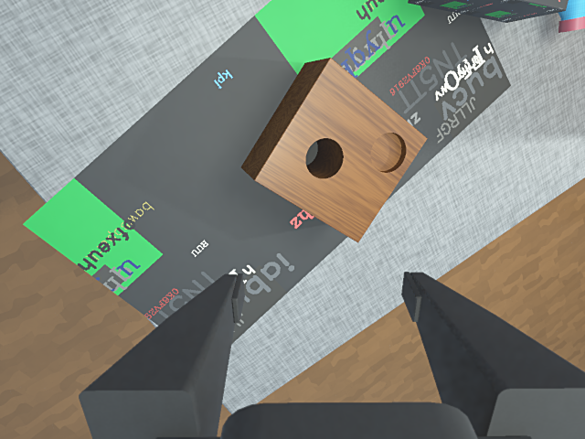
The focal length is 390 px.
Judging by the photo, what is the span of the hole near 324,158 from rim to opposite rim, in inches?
1.6 inches
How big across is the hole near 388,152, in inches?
1.6 inches
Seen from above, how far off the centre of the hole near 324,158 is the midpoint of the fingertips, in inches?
3.5 inches
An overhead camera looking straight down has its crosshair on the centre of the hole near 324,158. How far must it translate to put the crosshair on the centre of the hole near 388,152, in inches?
2.8 inches
